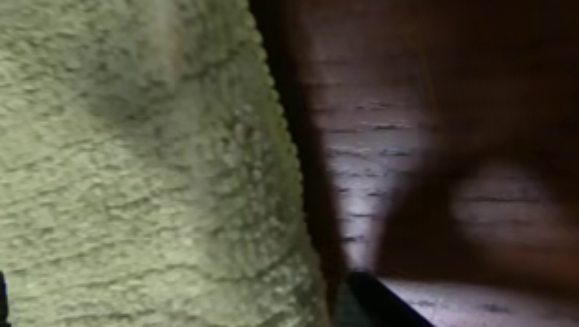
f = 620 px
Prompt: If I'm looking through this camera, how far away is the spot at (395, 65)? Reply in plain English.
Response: Estimated at 3.6 inches.

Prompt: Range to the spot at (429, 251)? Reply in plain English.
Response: That's 4.0 inches.

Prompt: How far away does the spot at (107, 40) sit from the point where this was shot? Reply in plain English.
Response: I'd say 3.9 inches.

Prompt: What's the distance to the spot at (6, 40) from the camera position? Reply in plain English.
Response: It's roughly 4.1 inches from the lens.

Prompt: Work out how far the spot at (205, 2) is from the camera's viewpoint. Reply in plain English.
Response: Depth: 3.4 inches.

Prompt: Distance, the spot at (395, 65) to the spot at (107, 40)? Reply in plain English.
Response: It comes to 1.8 inches.

